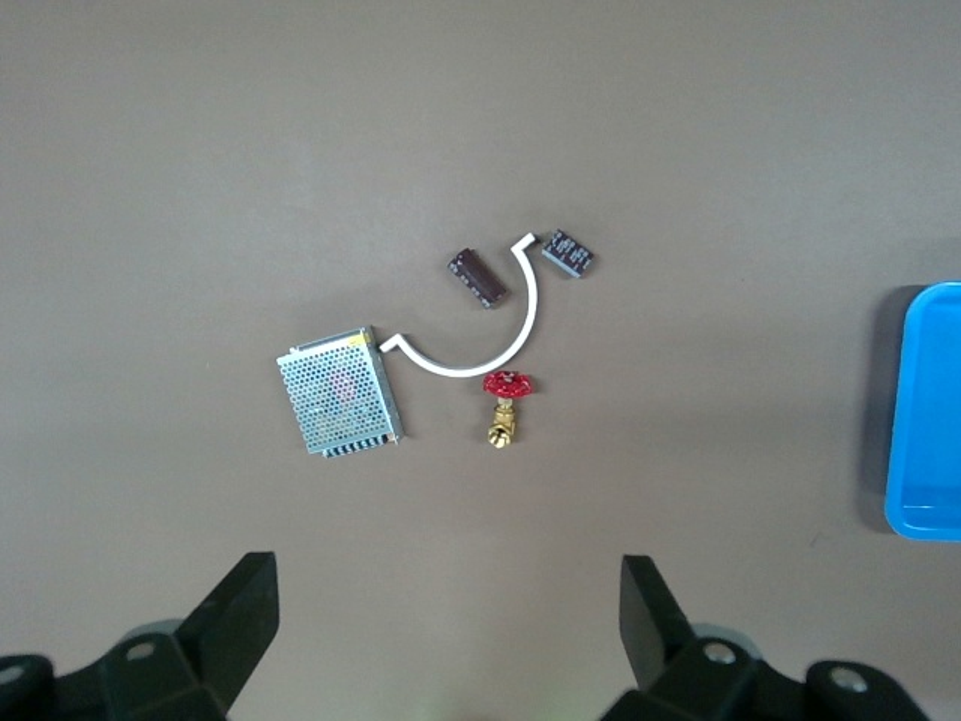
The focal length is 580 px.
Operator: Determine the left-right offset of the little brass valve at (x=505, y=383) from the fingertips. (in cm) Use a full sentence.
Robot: The lateral shift required before the jaws line up with the little brass valve at (x=505, y=383) is 3.0 centimeters to the right.
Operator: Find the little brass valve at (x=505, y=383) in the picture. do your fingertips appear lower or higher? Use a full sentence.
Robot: In the picture, the fingertips appear lower than the little brass valve at (x=505, y=383).
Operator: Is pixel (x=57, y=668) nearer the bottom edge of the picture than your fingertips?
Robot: Yes.
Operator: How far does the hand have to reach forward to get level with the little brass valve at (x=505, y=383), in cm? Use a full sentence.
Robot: The fingertips would come level with the little brass valve at (x=505, y=383) after a forward move of 43.7 centimeters.
